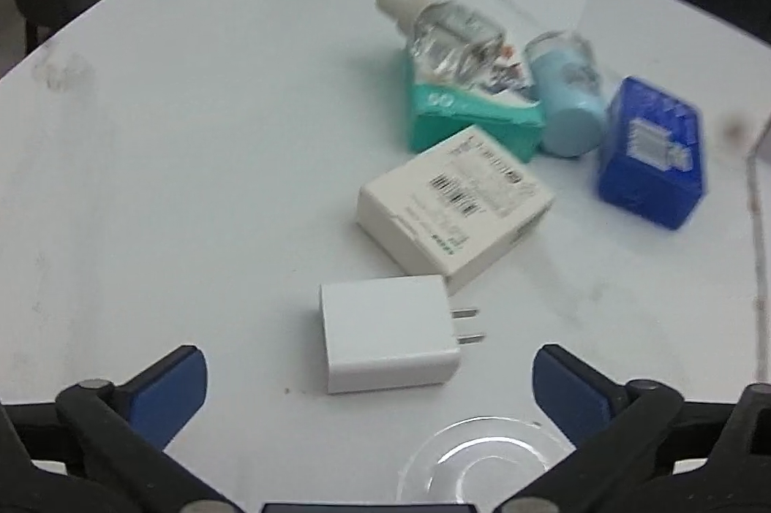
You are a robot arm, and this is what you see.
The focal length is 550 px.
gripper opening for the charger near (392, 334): 1.9 inches
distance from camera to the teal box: 11.2 inches
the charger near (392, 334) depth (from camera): 8.0 inches
